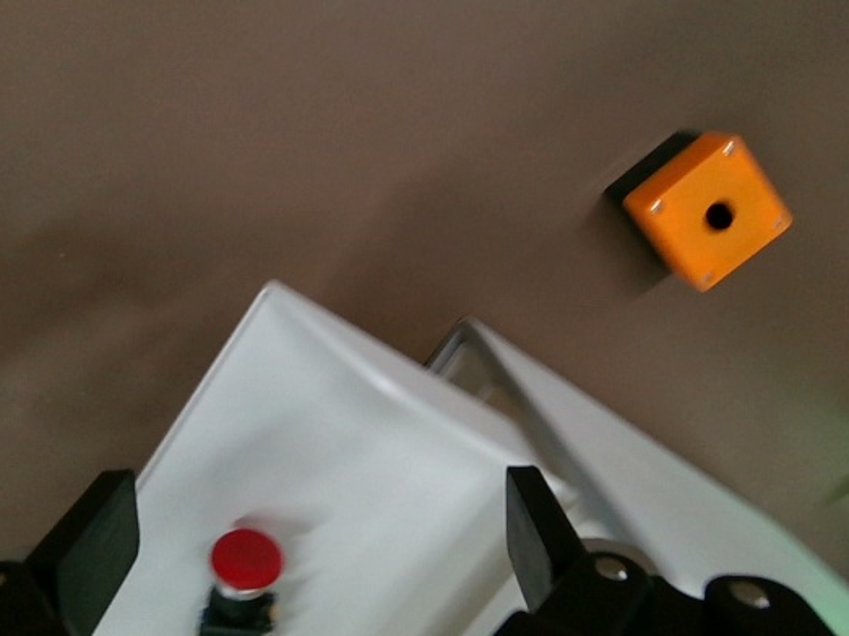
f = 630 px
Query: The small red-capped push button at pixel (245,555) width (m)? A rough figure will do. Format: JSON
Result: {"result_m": 0.03}
